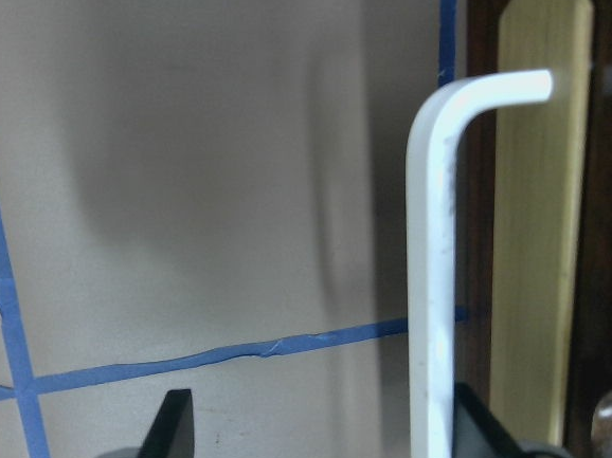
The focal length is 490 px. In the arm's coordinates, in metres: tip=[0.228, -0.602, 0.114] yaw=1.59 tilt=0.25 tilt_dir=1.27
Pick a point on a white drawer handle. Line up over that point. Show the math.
White drawer handle: pixel (433, 270)
Where the gripper would land: (250, 293)
Offset right in the image: about 0.030 m
Offset up in the image: about 0.048 m
Image right, in the arm's axes = (cos(yaw), sin(yaw)) = (cos(1.59), sin(1.59)) = (-0.019, 1.000)
Image up, in the arm's axes = (-sin(yaw), cos(yaw)) = (-1.000, -0.019)
Move = offset right * image right + offset up * image up = 0.030 * (-0.019, 1.000) + 0.048 * (-1.000, -0.019) = (-0.049, 0.029) m
Target = tip + move = (0.228, -0.602) + (-0.049, 0.029) = (0.179, -0.573) m
Length of the move = sqrt((-0.049)^2 + 0.029^2) = 0.057 m
Lined up before the move (within 0.02 m)? 0.057 >= 0.02, so no
